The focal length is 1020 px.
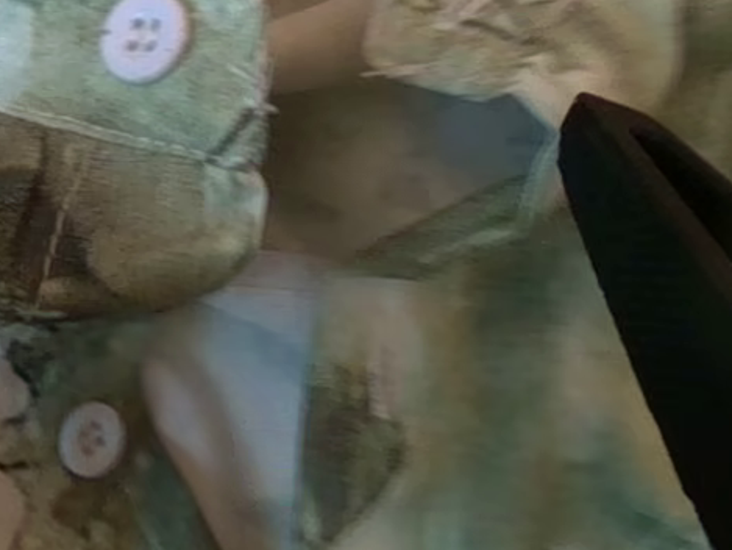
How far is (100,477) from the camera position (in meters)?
0.168

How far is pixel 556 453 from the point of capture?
18.6cm

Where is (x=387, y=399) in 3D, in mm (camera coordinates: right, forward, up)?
(3, 181, -21)

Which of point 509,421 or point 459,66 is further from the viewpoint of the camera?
point 509,421

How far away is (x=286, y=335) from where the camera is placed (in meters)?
0.178

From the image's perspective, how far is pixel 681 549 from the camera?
0.190 m

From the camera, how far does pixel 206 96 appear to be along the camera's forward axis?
13.0 cm

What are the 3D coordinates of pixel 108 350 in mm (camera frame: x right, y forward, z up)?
(-44, 168, -13)

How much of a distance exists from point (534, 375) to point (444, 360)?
0.049 feet

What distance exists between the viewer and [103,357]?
168 mm

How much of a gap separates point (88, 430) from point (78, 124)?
5.8 cm

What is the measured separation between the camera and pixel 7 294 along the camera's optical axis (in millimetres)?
140

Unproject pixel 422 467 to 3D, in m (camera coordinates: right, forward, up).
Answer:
(0.008, 0.183, -0.033)

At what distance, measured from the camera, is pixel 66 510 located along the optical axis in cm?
16.3

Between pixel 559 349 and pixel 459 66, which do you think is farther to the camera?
pixel 559 349

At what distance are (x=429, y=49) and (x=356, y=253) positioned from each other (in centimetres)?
4.1

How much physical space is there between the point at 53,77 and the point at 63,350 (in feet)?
0.162

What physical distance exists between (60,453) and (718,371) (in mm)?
101

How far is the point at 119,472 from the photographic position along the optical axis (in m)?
0.171

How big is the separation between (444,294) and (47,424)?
0.070 metres
